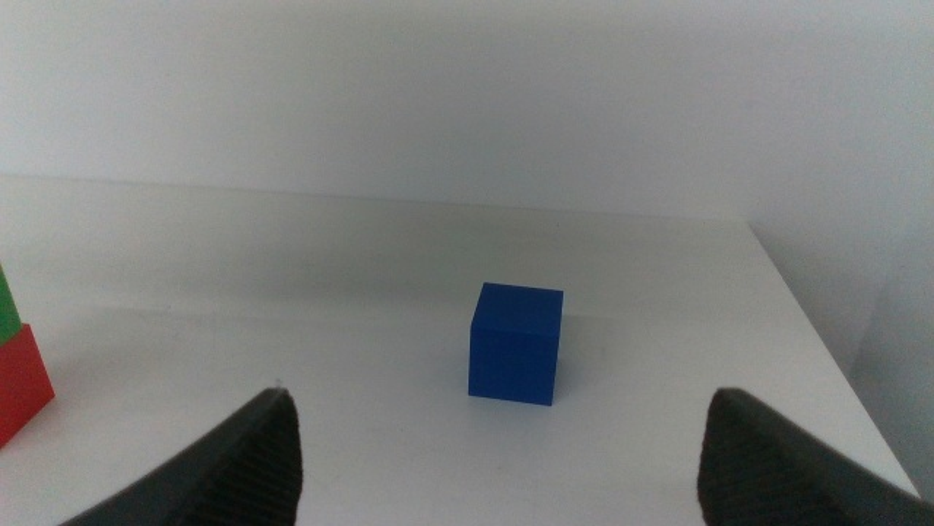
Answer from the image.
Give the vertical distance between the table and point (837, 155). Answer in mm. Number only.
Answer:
72
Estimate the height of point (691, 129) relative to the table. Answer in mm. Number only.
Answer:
87
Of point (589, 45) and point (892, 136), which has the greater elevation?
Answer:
point (589, 45)
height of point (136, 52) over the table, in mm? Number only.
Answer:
129
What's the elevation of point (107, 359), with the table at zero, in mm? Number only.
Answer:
0
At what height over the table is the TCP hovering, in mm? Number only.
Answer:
167
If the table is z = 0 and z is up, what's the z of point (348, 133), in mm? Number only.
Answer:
66
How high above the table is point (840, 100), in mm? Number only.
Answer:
119
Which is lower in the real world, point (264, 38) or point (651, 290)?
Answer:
point (651, 290)
